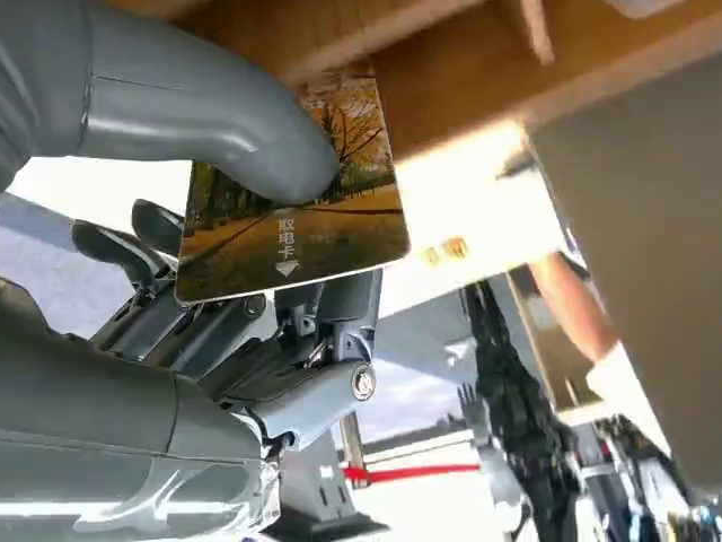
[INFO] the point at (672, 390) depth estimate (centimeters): 21.7
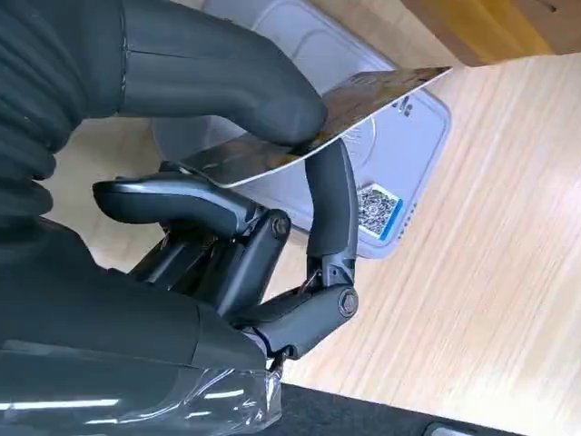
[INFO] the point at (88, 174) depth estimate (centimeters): 18.7
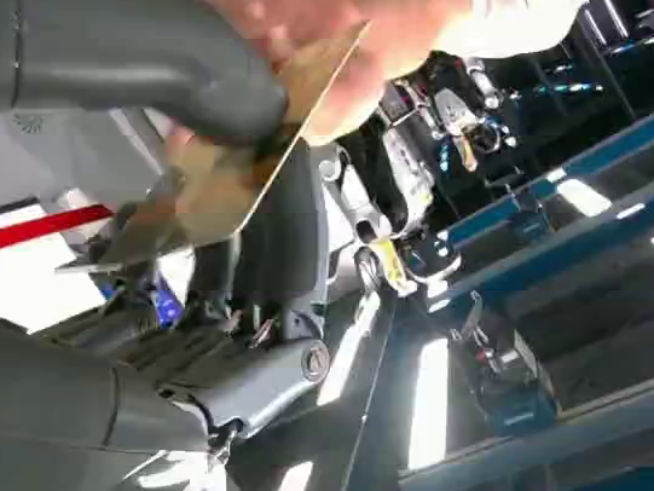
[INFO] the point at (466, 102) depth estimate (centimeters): 413.9
